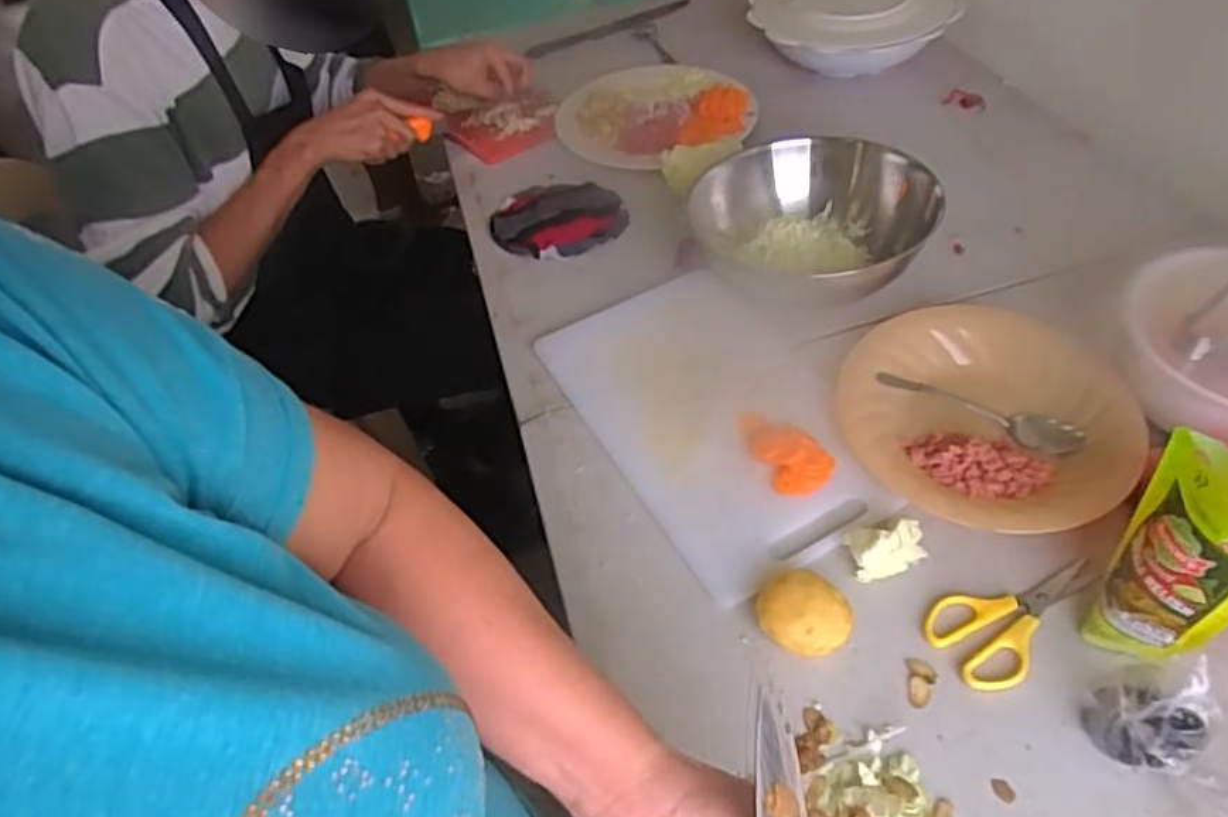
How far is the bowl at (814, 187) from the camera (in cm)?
81.7
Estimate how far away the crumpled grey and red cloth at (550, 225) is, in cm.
94.9
